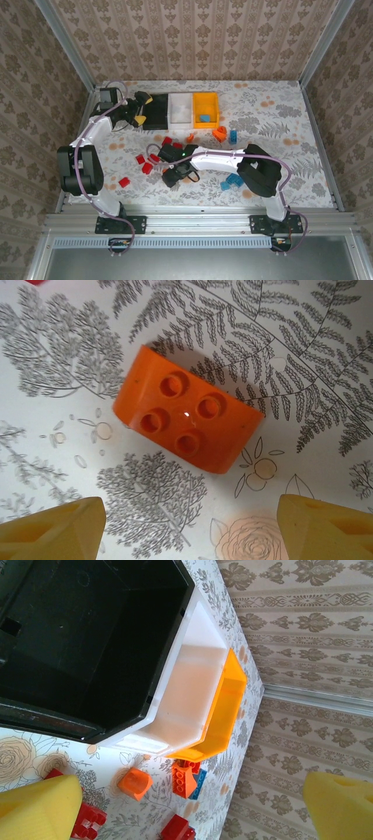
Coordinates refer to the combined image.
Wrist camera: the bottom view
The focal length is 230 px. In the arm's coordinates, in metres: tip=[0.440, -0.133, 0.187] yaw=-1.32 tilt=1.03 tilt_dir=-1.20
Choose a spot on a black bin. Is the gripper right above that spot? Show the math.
Black bin: pixel (87, 647)
Where the gripper would land: (36, 720)
Error right in the picture ≈ 0.076 m
Error up in the picture ≈ 0.039 m
Picture right, in the arm's axes = (cos(yaw), sin(yaw)) = (cos(-1.32), sin(-1.32)) = (0.248, -0.969)
Picture up, in the arm's axes = (-sin(yaw), cos(yaw)) = (0.969, 0.248)
Move = error right × picture right + error up × picture up = 0.076 × (0.248, -0.969) + 0.039 × (0.969, 0.248) = (0.057, -0.064) m
New position = tip + move = (0.440, -0.133) + (0.057, -0.064) = (0.497, -0.197) m
Distance to move = √(0.057² + (-0.064)²) = 0.086 m
Lined up (within 0.02 m)? 0.086 ≥ 0.02, so no
